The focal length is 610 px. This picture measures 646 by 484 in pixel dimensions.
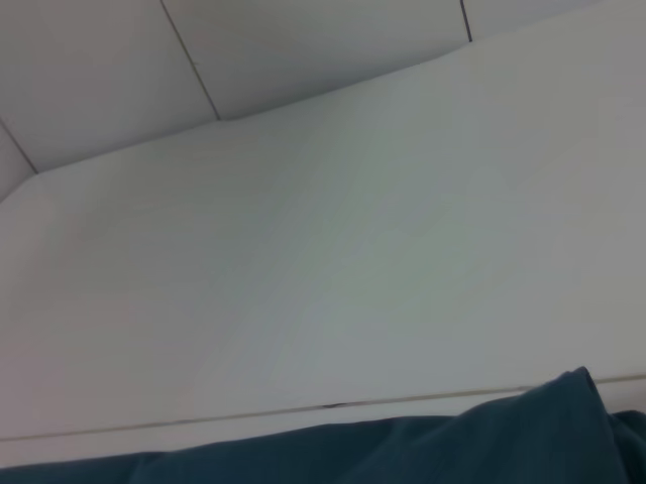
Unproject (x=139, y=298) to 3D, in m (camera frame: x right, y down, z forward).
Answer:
(-0.182, 0.053, 0.590)

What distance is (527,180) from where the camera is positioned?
500mm

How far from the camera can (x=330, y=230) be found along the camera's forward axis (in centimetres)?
55.7

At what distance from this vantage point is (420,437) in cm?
33.5

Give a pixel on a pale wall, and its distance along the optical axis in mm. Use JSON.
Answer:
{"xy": [302, 50], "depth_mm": 865}

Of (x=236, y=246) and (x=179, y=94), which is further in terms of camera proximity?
(x=179, y=94)

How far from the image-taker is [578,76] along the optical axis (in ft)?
2.037

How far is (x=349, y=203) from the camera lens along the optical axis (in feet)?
1.919

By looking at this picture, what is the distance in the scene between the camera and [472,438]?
32.1 cm

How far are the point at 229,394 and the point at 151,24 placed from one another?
0.661 metres

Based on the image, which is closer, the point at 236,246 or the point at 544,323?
the point at 544,323

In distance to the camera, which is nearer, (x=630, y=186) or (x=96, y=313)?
(x=630, y=186)

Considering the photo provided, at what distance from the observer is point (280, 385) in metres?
0.413

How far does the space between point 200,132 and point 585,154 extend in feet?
2.045

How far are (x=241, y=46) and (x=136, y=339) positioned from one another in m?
0.508

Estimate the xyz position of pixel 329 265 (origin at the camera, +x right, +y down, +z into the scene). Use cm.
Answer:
(0.0, 1.8, 51.0)

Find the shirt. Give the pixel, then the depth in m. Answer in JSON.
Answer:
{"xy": [483, 444], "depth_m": 0.316}

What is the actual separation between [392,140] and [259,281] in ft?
0.774

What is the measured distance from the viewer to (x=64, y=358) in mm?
554
